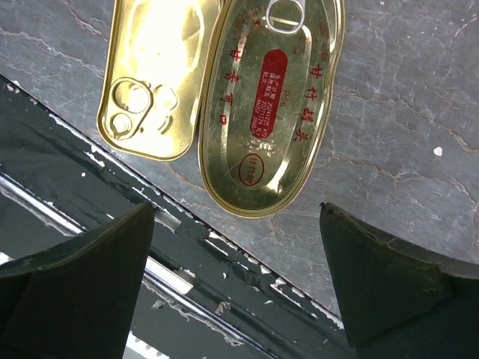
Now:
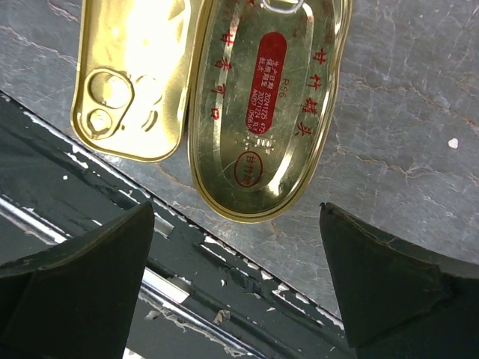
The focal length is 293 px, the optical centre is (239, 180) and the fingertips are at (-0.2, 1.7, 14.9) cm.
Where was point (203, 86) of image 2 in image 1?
[213, 95]
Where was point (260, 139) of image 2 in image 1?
[262, 143]
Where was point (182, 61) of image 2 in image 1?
[196, 73]
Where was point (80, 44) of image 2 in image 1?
[108, 56]
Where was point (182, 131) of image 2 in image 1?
[194, 134]
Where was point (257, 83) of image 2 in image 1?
[260, 93]
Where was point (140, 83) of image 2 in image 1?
[158, 91]
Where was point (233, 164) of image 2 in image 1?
[238, 165]
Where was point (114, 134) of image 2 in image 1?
[134, 135]
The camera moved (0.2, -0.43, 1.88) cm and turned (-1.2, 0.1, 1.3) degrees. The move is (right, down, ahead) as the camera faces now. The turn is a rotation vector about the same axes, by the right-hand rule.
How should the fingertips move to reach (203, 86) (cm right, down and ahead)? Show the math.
Same point in image 1: (213, 95)
Lens distortion: small
Without the rotation = (213, 95) rotated by (1.2, -0.1, -1.3) degrees = (210, 89)
Parallax in x = 210 − 203 = 7 px, too small to triangulate
Depth by eye ≈ 14.7 cm
Right of the camera = (x − centre x) × depth / focal length = (203 − 239) × 14.7 / 293 = -1.8 cm
Down from the camera = (y − centre y) × depth / focal length = (86 − 180) × 14.7 / 293 = -4.7 cm
Offset = (right, down, depth) − fingertips = (-1.8, -4.7, 14.7) − (-0.2, 1.7, 14.9) = (-1.6, -6.4, -0.2) cm
Between the fingers? no
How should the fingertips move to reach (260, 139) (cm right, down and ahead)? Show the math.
Same point in image 1: (262, 143)
Lens distortion: small
Without the rotation = (262, 143) rotated by (1.2, -0.1, -1.3) degrees = (261, 136)
Parallax in y = 136 − 139 = -3 px, too small to triangulate
Depth by eye ≈ 15.5 cm
Right of the camera = (x − centre x) × depth / focal length = (260 − 239) × 15.5 / 293 = 1.1 cm
Down from the camera = (y − centre y) × depth / focal length = (139 − 180) × 15.5 / 293 = -2.2 cm
Offset = (right, down, depth) − fingertips = (1.1, -2.2, 15.5) − (-0.2, 1.7, 14.9) = (1.3, -3.9, 0.6) cm
Between the fingers? no
